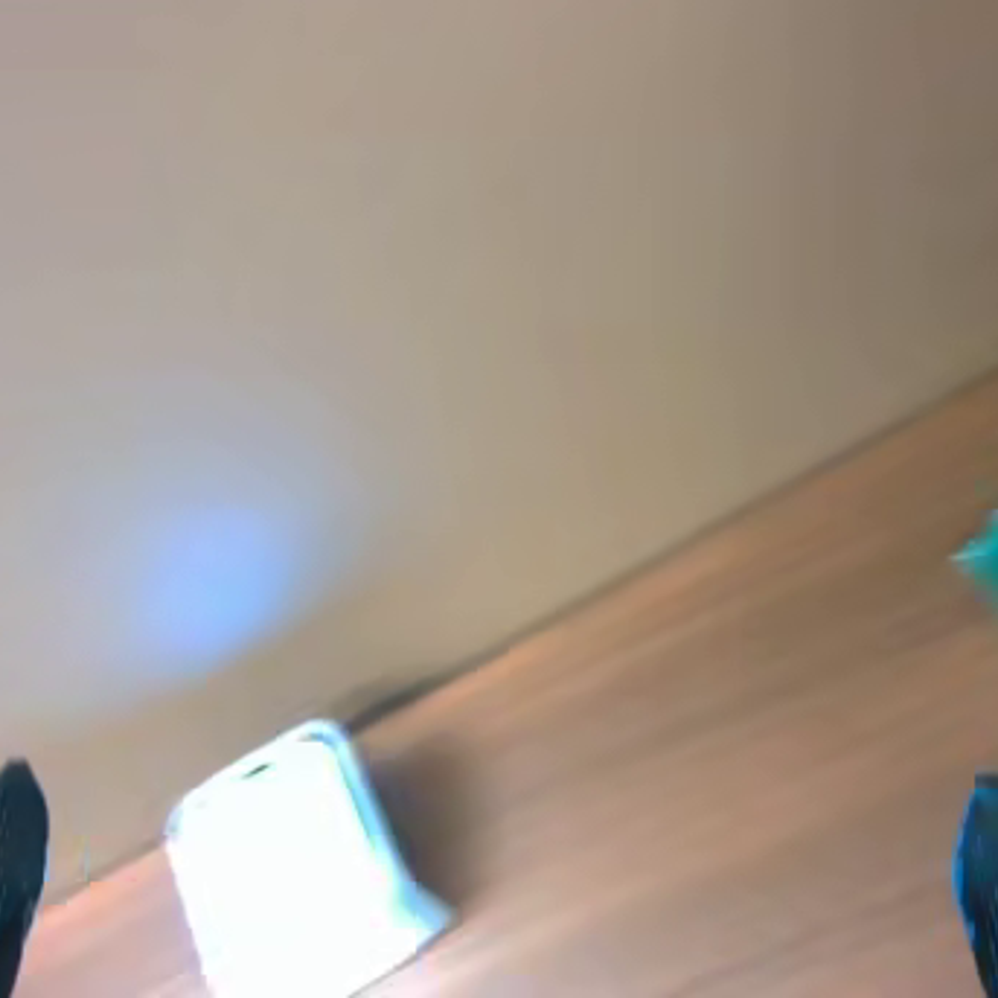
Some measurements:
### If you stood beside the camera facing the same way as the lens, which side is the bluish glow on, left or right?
left

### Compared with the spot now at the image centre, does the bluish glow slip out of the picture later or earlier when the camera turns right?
earlier

